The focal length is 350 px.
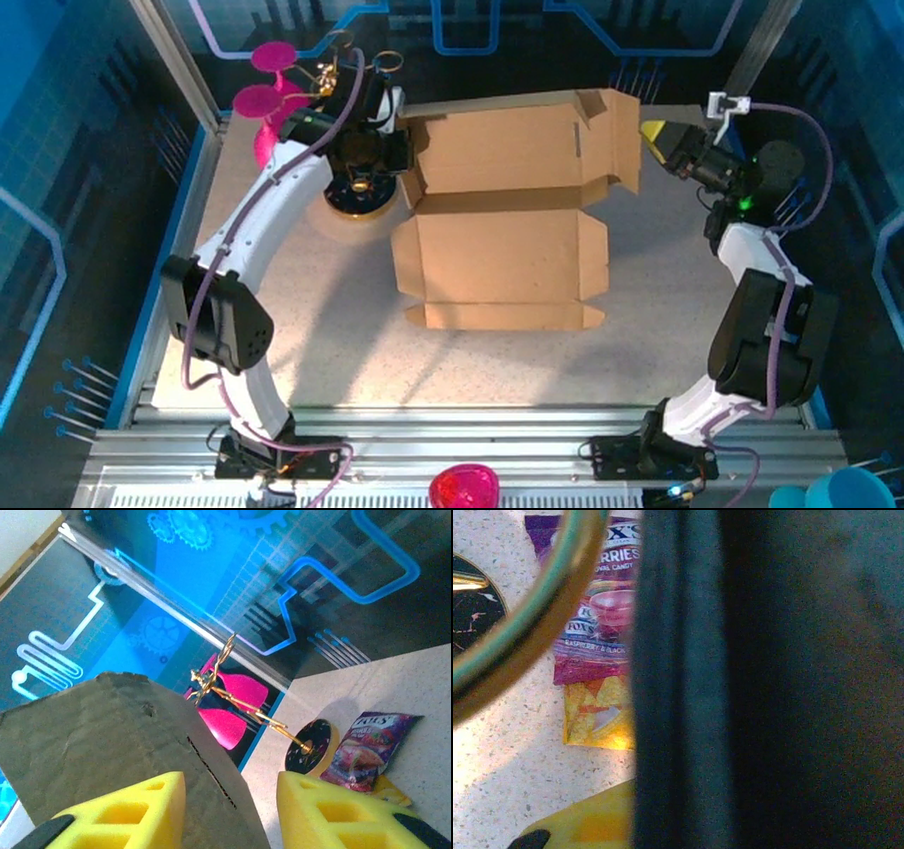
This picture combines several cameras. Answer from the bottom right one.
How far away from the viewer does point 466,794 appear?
277mm

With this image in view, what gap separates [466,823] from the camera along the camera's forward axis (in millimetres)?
275

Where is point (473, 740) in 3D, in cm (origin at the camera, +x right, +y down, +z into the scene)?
(-17.2, 5.1, 28.3)

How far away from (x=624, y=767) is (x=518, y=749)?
96mm

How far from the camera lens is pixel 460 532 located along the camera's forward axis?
0.968 ft

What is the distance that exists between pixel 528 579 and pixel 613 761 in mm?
187

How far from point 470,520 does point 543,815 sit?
27.1 cm

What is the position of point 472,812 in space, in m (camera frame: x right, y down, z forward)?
(-0.169, 0.110, 0.277)

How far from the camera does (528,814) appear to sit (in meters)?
0.291

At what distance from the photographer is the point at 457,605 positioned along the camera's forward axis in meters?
0.270

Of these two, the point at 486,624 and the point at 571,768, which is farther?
the point at 571,768

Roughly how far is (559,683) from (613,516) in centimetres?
18.0

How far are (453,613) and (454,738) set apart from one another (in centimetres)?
10.3

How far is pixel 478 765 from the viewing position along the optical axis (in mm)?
282

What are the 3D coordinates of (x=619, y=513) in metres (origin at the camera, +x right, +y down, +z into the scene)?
(-0.061, -0.172, 0.347)

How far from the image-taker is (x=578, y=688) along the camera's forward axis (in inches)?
11.85

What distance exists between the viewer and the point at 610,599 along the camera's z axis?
0.294m

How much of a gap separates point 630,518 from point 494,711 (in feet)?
0.759

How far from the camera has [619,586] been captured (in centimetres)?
29.6
